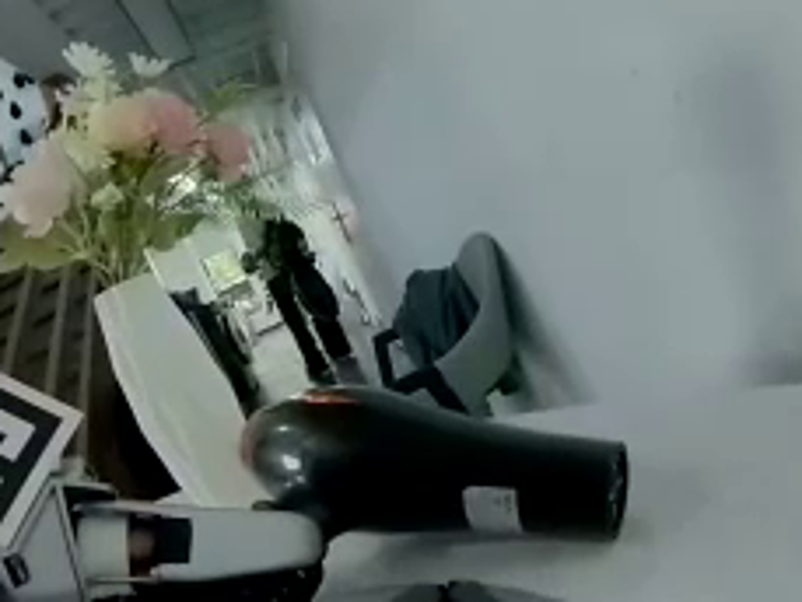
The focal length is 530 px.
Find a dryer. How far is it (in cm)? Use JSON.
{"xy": [453, 467], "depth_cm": 24.9}
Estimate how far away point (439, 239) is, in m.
1.590
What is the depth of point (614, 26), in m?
0.512
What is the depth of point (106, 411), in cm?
184.1
